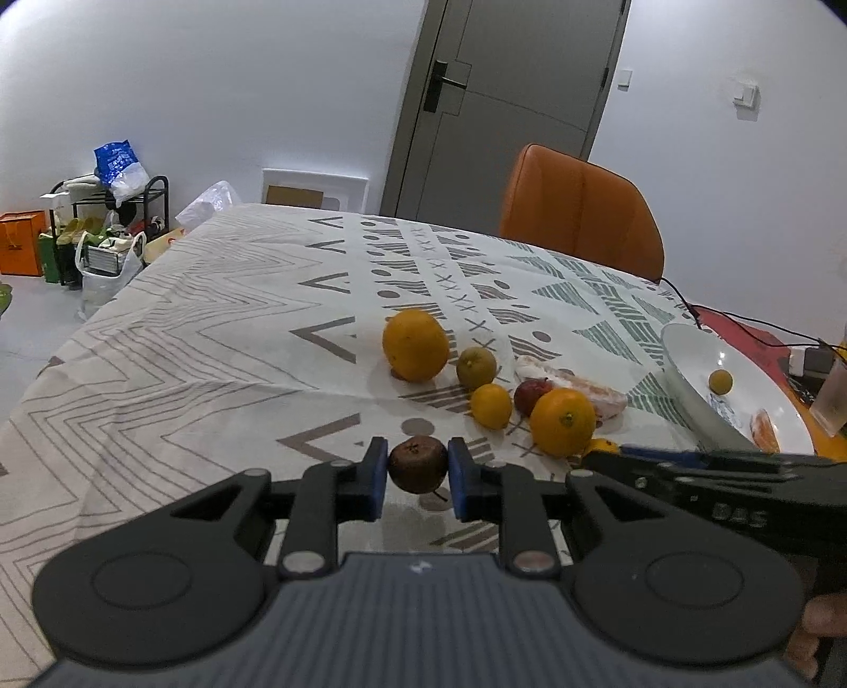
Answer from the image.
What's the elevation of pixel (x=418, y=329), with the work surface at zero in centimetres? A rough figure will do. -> 3
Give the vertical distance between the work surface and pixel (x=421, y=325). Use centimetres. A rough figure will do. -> 3
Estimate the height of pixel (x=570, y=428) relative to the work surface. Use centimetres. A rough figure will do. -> 2
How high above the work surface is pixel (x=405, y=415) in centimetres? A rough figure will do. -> 0
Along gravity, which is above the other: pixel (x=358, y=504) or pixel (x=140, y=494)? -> pixel (x=358, y=504)
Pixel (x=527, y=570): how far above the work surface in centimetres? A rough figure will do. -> 9
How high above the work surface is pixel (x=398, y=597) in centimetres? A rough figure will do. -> 9
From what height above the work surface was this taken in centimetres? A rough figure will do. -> 15
